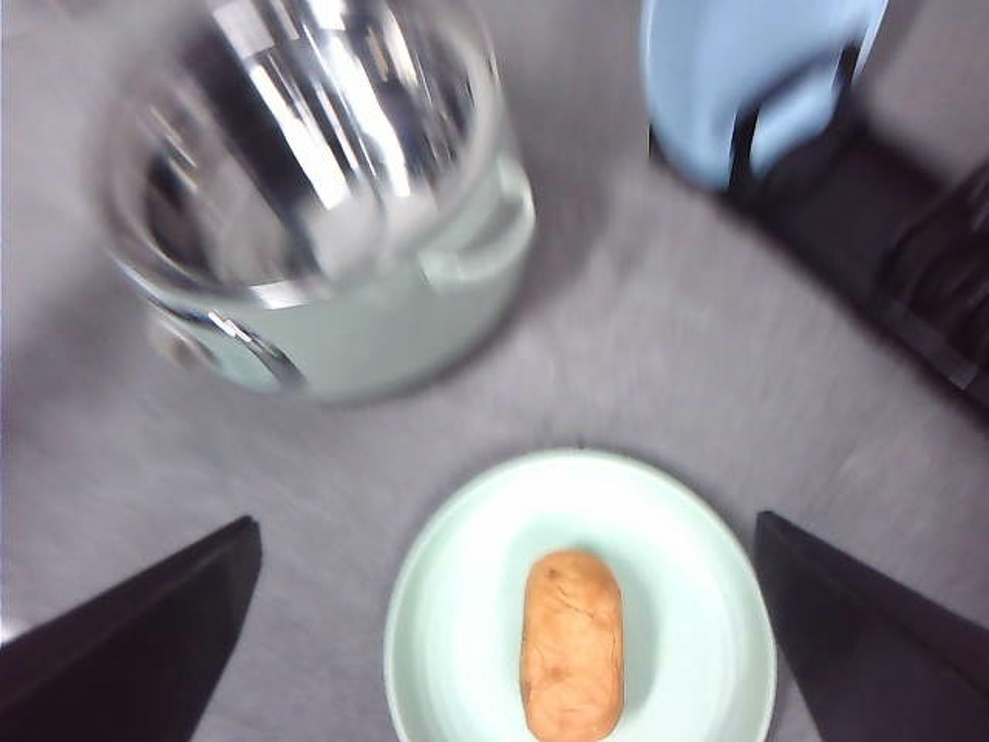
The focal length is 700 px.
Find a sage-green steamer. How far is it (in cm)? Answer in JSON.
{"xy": [311, 203], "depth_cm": 49.9}
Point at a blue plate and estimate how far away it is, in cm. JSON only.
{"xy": [742, 79], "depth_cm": 46.5}
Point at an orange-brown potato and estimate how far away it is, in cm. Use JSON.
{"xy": [572, 643], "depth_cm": 33.5}
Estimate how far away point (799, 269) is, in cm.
46.6
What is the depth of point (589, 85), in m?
0.568
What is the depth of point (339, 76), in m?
0.461
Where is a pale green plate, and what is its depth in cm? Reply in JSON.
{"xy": [450, 620], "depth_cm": 39.1}
